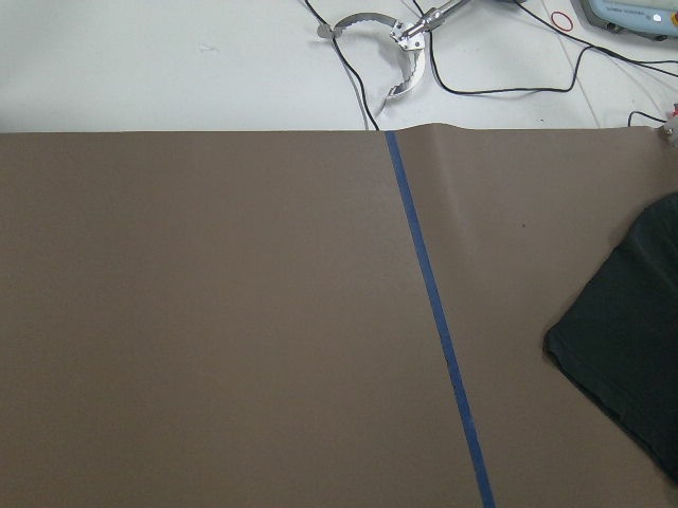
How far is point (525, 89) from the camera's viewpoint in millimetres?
732

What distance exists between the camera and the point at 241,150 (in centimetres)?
44.5

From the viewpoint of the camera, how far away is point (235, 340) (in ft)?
1.25

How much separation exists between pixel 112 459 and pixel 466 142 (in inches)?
16.79

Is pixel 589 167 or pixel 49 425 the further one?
pixel 589 167

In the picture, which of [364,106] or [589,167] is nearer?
[589,167]

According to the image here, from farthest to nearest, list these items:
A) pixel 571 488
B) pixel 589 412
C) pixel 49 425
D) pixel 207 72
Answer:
1. pixel 207 72
2. pixel 589 412
3. pixel 571 488
4. pixel 49 425

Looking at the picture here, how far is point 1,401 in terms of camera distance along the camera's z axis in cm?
32.5

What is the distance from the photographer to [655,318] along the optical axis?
0.49m

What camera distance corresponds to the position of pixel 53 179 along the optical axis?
0.39 m

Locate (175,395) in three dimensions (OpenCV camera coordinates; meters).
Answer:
(-0.118, 0.100, 0.354)

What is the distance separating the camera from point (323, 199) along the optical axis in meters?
0.45

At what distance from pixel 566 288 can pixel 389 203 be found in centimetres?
19.2

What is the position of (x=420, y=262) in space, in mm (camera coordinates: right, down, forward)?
(73, 6, 447)

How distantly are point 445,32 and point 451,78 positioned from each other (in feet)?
0.29

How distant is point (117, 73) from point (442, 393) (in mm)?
488

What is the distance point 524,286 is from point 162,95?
442 mm

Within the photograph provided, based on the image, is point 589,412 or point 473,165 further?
point 473,165

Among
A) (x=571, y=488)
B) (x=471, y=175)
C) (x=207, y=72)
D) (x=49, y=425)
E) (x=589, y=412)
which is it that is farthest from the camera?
(x=207, y=72)

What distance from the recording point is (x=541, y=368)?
1.436 ft

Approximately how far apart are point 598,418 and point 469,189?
23.9cm

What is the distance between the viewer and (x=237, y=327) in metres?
0.38

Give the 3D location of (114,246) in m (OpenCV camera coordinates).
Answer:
(-0.175, -0.008, 0.384)
